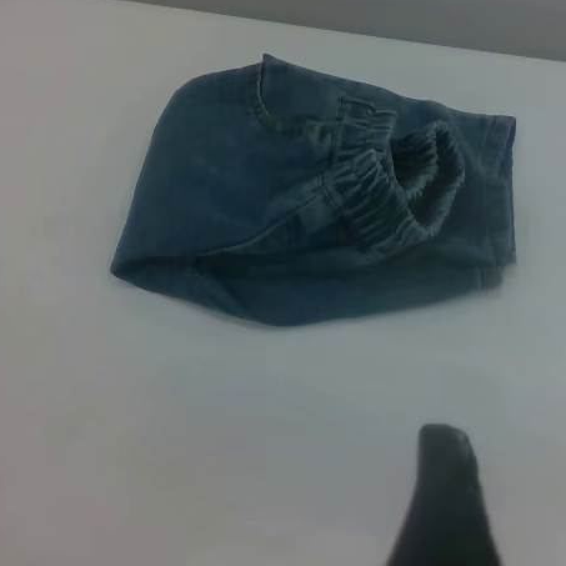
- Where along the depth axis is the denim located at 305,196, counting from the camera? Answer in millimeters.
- Approx. 563 millimetres
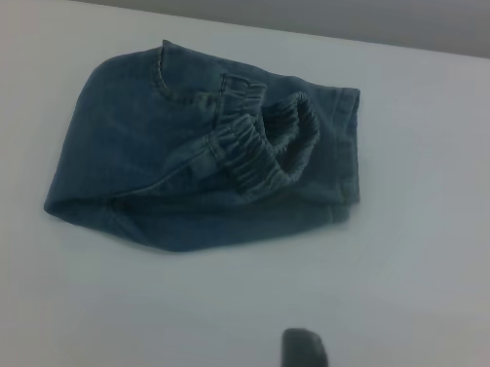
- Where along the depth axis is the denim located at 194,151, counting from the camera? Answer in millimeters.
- Approx. 563 millimetres
